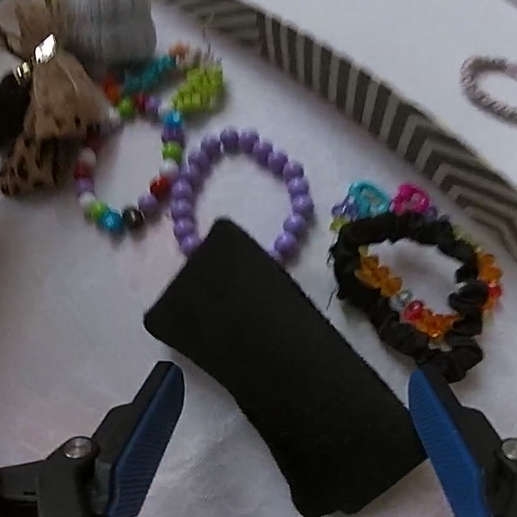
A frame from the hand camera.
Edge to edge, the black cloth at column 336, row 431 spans 0.041 metres.
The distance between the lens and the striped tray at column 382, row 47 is 0.207 metres.
